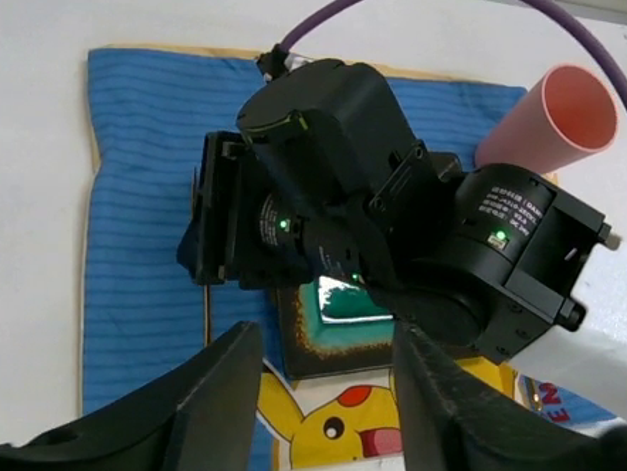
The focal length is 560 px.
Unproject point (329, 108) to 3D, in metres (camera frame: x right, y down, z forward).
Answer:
(0.007, -0.051, 0.228)

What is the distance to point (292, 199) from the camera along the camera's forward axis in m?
0.27

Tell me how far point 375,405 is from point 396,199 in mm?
270

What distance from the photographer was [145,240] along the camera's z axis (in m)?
0.46

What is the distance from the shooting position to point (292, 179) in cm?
25.9

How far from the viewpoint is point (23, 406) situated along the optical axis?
0.40 meters

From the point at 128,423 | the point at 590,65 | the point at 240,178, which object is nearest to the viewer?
the point at 128,423

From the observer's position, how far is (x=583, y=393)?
9.72 inches

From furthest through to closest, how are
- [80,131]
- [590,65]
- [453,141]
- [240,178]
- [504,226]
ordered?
1. [590,65]
2. [453,141]
3. [80,131]
4. [240,178]
5. [504,226]

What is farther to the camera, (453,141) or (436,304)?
(453,141)

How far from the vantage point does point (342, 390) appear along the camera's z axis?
468mm

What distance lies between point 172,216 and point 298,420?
0.20m

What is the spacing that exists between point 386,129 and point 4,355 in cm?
33.0

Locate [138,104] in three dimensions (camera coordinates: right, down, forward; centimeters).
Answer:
(-14.8, -11.1, 48.9)

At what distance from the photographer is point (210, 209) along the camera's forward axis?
0.35m

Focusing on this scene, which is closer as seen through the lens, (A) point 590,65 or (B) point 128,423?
(B) point 128,423

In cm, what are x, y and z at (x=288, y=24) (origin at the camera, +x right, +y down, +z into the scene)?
(-2.4, -21.4, 58.2)

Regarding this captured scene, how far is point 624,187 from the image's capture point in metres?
0.65

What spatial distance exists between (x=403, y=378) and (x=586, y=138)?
0.47 metres

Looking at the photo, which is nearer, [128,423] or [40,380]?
[128,423]

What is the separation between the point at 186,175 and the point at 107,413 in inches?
16.57

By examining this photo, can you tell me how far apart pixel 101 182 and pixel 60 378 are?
0.506 ft

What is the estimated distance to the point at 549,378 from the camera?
9.74 inches
